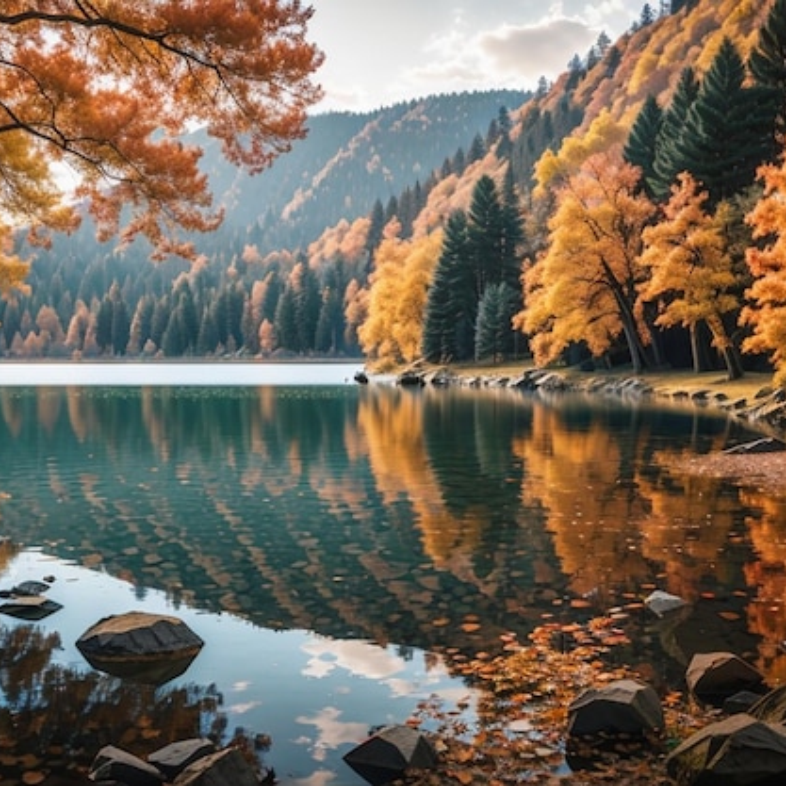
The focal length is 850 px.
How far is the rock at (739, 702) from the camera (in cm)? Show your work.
Edge pixels: (724, 712), (758, 693)
Real span ≈ 29.5 cm
Apparent span = √((758 - 724)² + (712 - 693)²) = 39 px
Distance from the camera = focal length · real span / apparent span = 850 · 29.5 / 39 = 642.9 cm
